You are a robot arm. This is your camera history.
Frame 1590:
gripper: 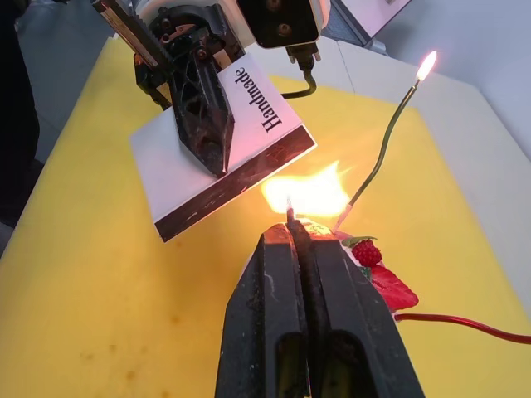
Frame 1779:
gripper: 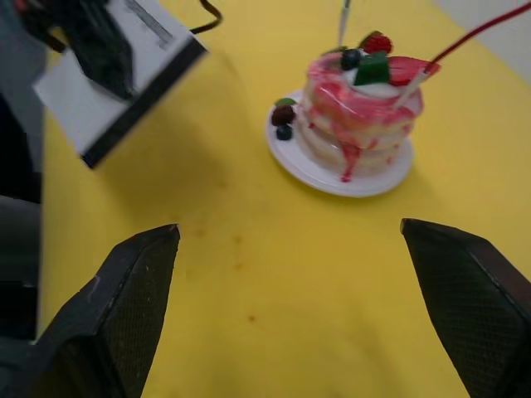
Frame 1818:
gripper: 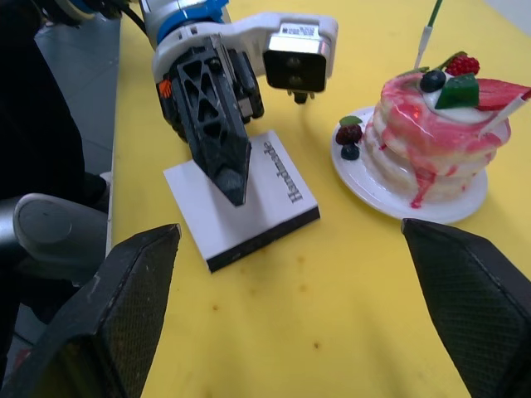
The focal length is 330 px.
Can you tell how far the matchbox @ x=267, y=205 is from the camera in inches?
8.4
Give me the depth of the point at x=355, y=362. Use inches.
6.8
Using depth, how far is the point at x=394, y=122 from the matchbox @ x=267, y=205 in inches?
3.9
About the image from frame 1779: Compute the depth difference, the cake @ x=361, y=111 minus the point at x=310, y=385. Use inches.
1.2
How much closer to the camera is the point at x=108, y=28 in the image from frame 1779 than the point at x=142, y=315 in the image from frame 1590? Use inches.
2.5
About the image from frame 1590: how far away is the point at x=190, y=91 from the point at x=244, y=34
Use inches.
2.2
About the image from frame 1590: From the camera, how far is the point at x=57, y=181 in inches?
10.0
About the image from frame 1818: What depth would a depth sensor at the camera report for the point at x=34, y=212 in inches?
13.7
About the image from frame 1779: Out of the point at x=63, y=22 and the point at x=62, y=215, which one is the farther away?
point at x=62, y=215
